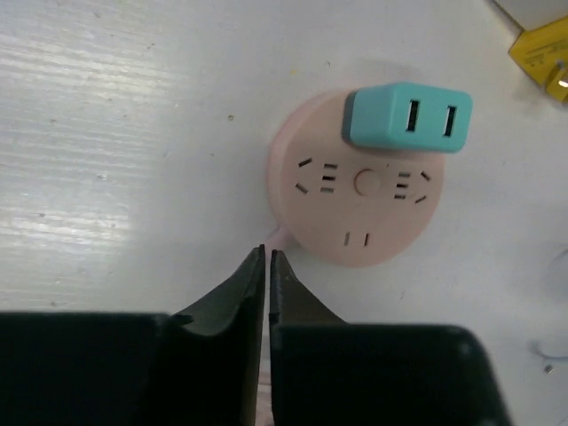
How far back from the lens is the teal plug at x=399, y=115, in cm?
The depth is 14 centimetres.
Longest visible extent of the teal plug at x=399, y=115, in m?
Around 0.06 metres long.
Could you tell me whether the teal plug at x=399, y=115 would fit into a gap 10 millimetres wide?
no
